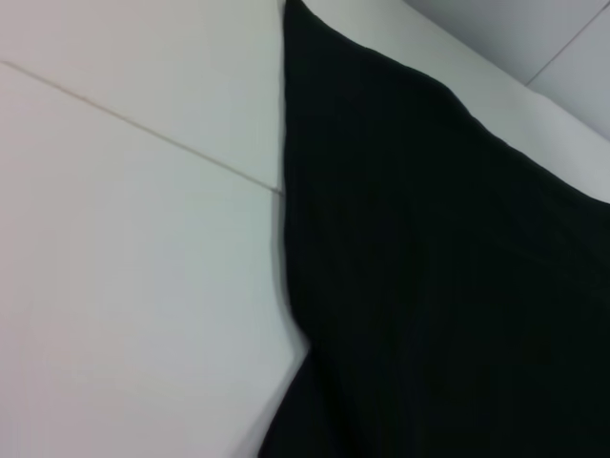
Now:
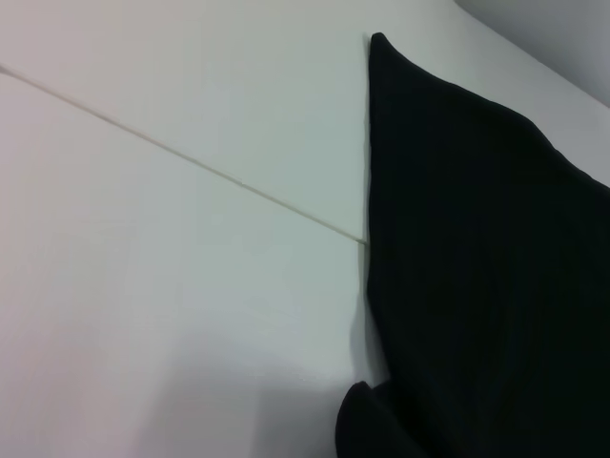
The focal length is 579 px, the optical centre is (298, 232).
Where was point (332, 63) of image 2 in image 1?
[245, 19]
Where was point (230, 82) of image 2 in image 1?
[129, 26]
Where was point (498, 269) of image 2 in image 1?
[416, 222]
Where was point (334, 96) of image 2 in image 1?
[246, 51]
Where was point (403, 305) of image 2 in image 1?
[319, 252]
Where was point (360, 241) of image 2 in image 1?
[274, 190]
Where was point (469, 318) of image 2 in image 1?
[388, 266]
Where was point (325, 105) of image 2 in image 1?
[237, 58]
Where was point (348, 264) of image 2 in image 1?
[260, 212]
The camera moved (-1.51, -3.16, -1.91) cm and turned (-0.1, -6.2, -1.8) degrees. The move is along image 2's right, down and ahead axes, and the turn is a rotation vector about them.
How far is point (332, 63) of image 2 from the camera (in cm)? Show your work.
Match in image 1: (245, 19)
Lens distortion: small
Corrected for the turn = (245, 19) rotated by (0.1, 6.2, 1.8) degrees = (314, 18)
Shift in y = 18 - 63 = -45 px
Pixels from centre = 18 - 232 = -214 px
Depth = (focal length * move down - pixels from centre * move ahead) / shift = (579 * (-3.16) - (-214) * (-1.91)) / (-45) = (-1829.64 - 408.74) / (-45) = -2238.38 / (-45) = 49.7 cm
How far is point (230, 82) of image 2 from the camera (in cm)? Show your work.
Match in image 1: (129, 26)
Lens distortion: small
Corrected for the turn = (129, 26) rotated by (0.1, 6.2, 1.8) degrees = (201, 26)
Shift in y = 26 - 82 = -56 px
Pixels from centre = 26 - 232 = -206 px
Depth = (focal length * move down - pixels from centre * move ahead) / shift = (579 * (-3.16) - (-206) * (-1.91)) / (-56) = (-1829.64 - 393.46) / (-56) = -2223.1 / (-56) = 39.7 cm
